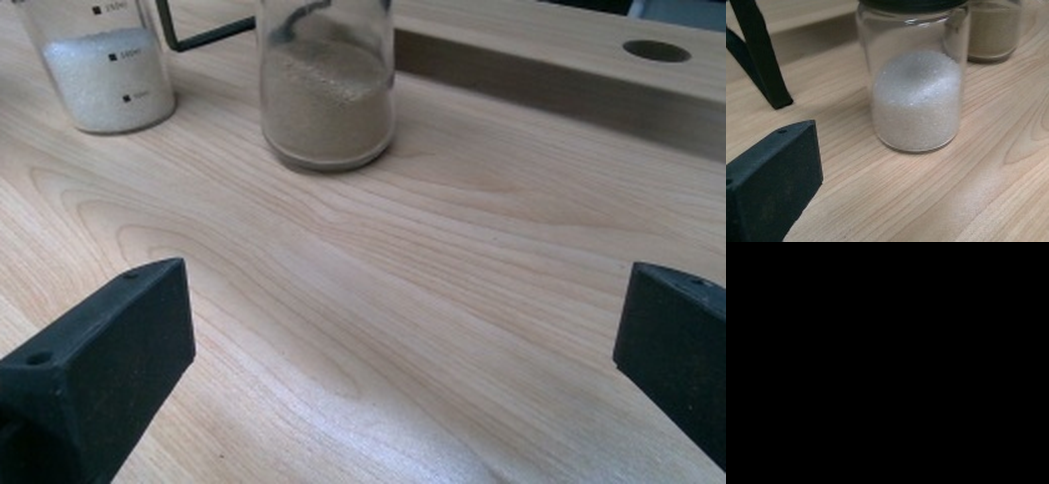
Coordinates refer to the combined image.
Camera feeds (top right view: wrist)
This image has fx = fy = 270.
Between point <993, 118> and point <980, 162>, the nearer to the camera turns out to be point <980, 162>.
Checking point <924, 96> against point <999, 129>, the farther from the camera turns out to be point <999, 129>.
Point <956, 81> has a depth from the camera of 14.6cm.
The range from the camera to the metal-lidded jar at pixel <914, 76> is 13.7cm.
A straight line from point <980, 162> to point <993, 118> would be 4.2cm long.
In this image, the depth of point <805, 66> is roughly 25.8cm.
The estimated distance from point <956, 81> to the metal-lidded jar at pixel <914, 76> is 2.5cm.
